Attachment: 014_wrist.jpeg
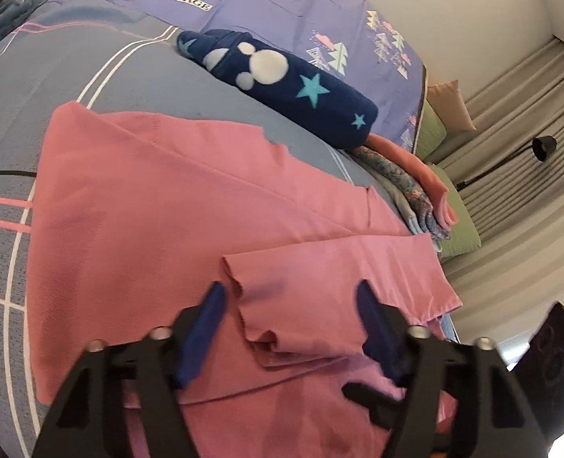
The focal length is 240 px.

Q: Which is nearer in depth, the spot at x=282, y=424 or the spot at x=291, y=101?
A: In the depth comparison of the spot at x=282, y=424 and the spot at x=291, y=101, the closer one is the spot at x=282, y=424.
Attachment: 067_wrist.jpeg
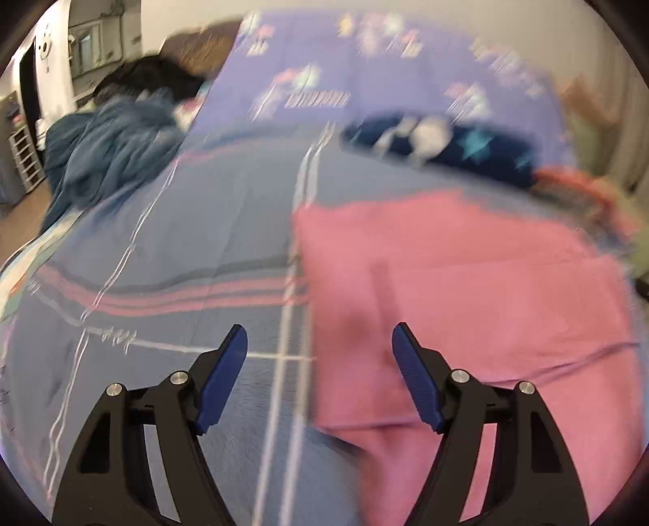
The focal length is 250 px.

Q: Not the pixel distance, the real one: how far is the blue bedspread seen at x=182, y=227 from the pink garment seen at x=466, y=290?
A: A straight line from the blue bedspread seen at x=182, y=227 to the pink garment seen at x=466, y=290 would be 31.0 cm long.
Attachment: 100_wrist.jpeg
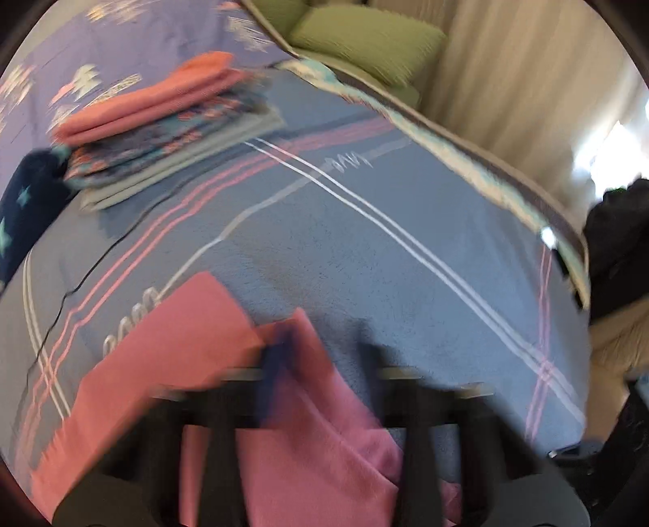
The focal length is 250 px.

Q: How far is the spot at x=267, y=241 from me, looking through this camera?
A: The picture puts the spot at x=267, y=241 at a depth of 16.6 cm.
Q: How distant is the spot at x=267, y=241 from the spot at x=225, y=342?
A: As the crow flies, the spot at x=225, y=342 to the spot at x=267, y=241 is 7.4 cm.
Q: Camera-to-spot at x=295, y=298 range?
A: The z-distance from the camera to the spot at x=295, y=298 is 14.9 cm.
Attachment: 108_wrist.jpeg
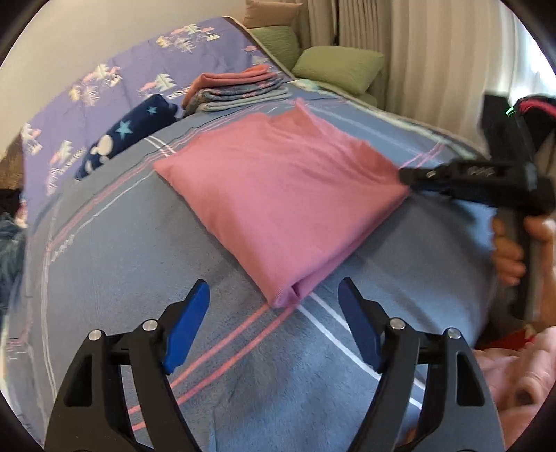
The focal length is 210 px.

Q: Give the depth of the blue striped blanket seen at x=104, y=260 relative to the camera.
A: The blue striped blanket seen at x=104, y=260 sits 18.1 cm from the camera.
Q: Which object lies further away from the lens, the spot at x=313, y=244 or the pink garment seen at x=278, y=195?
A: Of the spot at x=313, y=244 and the pink garment seen at x=278, y=195, the more distant from the viewpoint is the pink garment seen at x=278, y=195.
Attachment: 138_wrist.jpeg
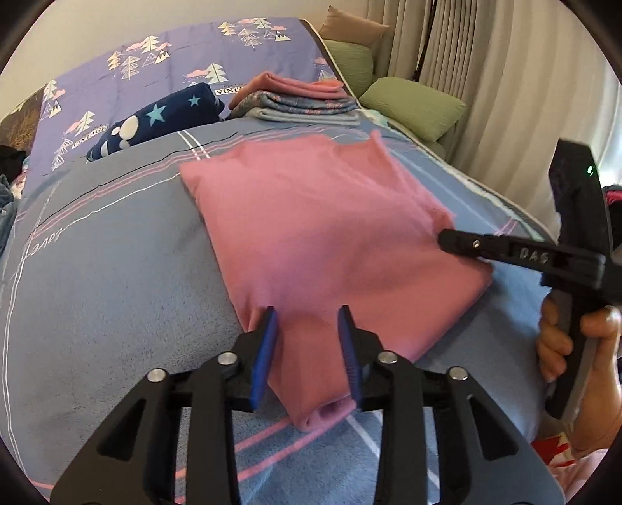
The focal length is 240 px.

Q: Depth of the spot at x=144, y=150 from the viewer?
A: The z-distance from the camera to the spot at x=144, y=150 is 31.0 cm.
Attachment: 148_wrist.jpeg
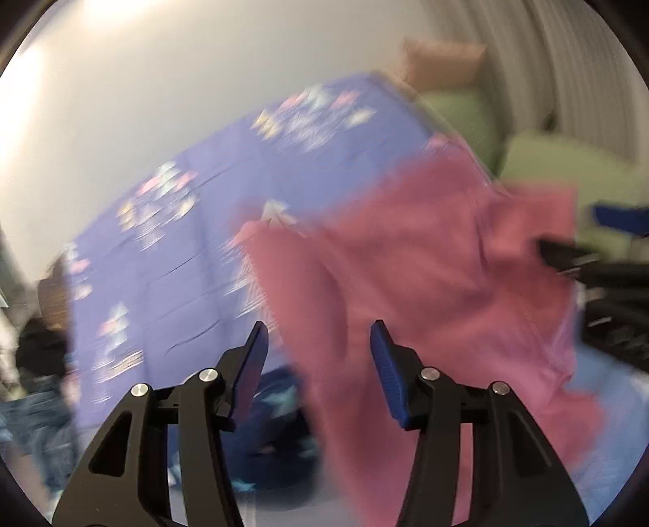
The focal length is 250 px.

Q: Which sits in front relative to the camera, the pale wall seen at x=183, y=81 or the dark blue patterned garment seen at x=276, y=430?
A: Checking the pale wall seen at x=183, y=81 against the dark blue patterned garment seen at x=276, y=430, the one with less depth is the dark blue patterned garment.
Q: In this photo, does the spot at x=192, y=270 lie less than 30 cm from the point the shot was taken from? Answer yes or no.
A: no
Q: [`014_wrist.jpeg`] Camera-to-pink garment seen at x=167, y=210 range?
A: The distance between the lens and the pink garment seen at x=167, y=210 is 12.2 cm.
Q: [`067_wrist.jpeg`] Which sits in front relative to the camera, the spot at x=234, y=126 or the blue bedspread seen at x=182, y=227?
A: Comparing how far the spot at x=234, y=126 and the blue bedspread seen at x=182, y=227 are from the camera, the nearer is the blue bedspread seen at x=182, y=227.
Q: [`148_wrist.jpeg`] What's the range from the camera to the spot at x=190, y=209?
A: Looking through the camera, the spot at x=190, y=209 is about 65.3 cm away.
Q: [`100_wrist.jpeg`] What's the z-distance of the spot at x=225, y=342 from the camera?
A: The estimated depth of the spot at x=225, y=342 from the camera is 12.1 cm.
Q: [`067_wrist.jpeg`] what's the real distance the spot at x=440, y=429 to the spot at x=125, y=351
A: The real-world distance between the spot at x=440, y=429 and the spot at x=125, y=351 is approximately 23.0 cm.
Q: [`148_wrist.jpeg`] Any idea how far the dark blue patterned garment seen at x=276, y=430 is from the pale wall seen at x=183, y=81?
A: A string stretched from the dark blue patterned garment seen at x=276, y=430 to the pale wall seen at x=183, y=81 would measure 106.3 cm.
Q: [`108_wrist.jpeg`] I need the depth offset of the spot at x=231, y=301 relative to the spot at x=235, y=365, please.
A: The depth gap between the spot at x=235, y=365 and the farther spot at x=231, y=301 is 3.1 cm.
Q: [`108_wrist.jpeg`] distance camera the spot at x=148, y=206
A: From where the picture was taken, the spot at x=148, y=206 is about 22.9 cm away.
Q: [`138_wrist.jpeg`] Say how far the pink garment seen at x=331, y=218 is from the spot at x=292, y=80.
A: The real-world distance between the pink garment seen at x=331, y=218 and the spot at x=292, y=80 is approximately 36.2 cm.
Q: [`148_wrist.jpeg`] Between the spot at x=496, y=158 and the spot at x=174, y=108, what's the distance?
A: The 3D distance between the spot at x=496, y=158 and the spot at x=174, y=108 comes to 123.8 cm.
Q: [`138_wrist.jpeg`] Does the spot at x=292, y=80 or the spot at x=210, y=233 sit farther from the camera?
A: Between the spot at x=210, y=233 and the spot at x=292, y=80, the one that lies farther from the camera is the spot at x=292, y=80.
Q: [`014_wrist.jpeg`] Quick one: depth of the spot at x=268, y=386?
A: From where the picture was taken, the spot at x=268, y=386 is about 10.8 cm away.
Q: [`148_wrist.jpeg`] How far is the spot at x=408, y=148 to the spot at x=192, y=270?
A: The estimated distance from the spot at x=192, y=270 to the spot at x=408, y=148 is 68.9 cm.
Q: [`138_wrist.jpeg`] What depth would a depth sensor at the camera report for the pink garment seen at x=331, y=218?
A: The camera sees the pink garment seen at x=331, y=218 at a depth of 16.7 cm.
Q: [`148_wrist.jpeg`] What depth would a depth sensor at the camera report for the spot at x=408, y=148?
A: The spot at x=408, y=148 appears at a camera distance of 65.4 cm.
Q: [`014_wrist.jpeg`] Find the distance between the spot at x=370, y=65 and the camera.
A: Relative to the camera, the spot at x=370, y=65 sits at a depth of 77.1 cm.
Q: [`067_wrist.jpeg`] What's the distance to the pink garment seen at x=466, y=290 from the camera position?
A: The estimated depth of the pink garment seen at x=466, y=290 from the camera is 14.5 cm.
